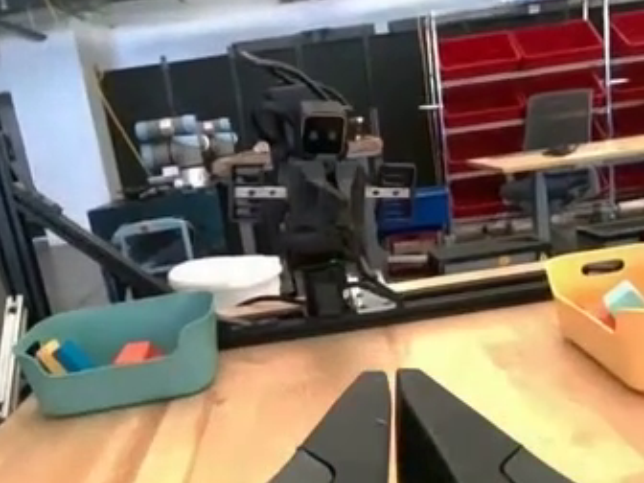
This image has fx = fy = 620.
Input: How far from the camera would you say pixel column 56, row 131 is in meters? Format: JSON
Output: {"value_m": 4.66}
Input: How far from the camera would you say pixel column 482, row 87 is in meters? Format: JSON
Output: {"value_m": 3.92}
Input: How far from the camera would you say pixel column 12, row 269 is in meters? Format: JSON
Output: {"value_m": 0.73}
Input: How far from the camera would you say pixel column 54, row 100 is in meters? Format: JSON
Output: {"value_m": 4.65}
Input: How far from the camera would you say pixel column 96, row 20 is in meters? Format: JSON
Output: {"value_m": 4.72}
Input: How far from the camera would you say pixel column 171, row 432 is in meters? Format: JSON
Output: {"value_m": 0.56}
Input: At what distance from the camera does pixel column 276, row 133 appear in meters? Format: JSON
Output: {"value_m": 0.64}
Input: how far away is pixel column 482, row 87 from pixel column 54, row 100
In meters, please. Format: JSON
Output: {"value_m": 3.05}
